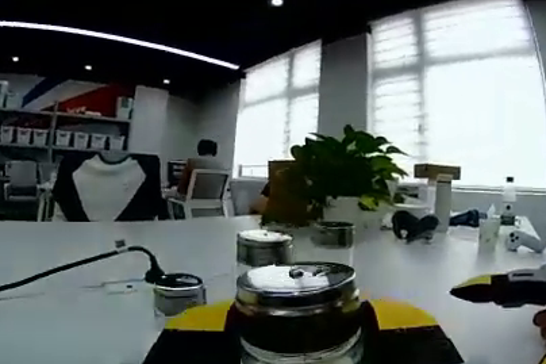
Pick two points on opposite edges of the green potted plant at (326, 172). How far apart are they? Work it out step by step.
Real size ≈ 40.6 cm
Endpoints: (285, 168), (397, 179)
Size in the image = √((397 − 285)² + (179 − 168)²) = 113 px
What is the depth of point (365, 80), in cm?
272.8
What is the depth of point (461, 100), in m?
2.096
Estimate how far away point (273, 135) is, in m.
3.747
